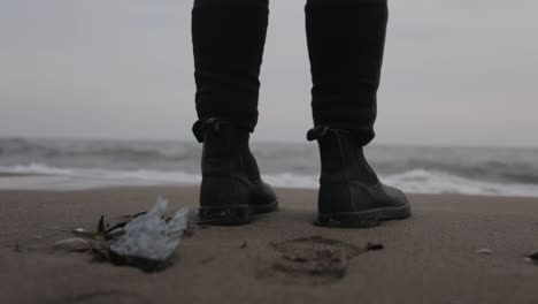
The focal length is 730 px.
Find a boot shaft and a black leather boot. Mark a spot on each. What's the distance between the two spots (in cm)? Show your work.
Boot shaft: at (341, 157), depth ≈ 127.6 cm
Black leather boot: at (230, 175), depth ≈ 128.0 cm
Difference across the image ≈ 19.8 cm
Depth difference = 128.0 − 127.6 = 0.4 cm
Total distance = √(difference across the image² + depth difference²) = √(19.8² + 0.4²) = 19.8 cm
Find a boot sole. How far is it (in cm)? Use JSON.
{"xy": [362, 218], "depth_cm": 126.7}
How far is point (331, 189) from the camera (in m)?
1.272
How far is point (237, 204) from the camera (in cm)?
127.0
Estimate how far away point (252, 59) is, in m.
1.314
